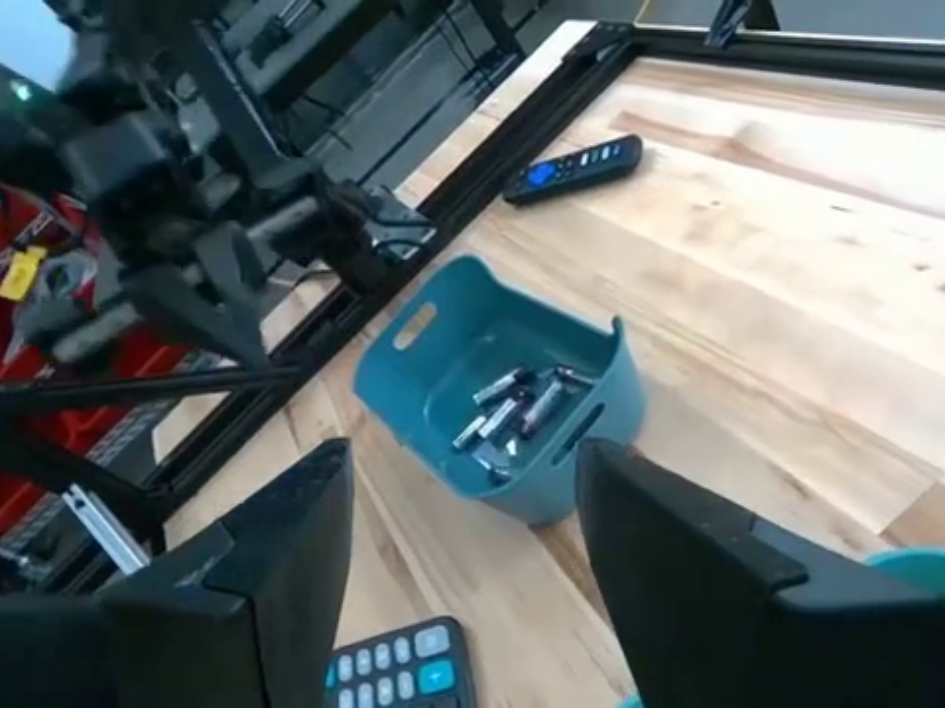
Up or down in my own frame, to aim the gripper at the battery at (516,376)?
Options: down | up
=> down
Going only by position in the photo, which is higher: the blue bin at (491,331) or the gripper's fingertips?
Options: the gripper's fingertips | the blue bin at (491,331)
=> the blue bin at (491,331)
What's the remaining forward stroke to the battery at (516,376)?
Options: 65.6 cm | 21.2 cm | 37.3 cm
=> 37.3 cm
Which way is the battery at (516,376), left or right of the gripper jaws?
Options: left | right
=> right
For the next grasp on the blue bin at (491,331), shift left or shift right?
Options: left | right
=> right
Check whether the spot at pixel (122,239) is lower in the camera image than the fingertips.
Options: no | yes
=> no
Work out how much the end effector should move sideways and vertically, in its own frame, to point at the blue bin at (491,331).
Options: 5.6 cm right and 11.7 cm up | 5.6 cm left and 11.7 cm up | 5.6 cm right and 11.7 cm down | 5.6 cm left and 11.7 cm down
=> 5.6 cm right and 11.7 cm down
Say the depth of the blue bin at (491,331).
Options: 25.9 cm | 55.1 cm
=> 55.1 cm
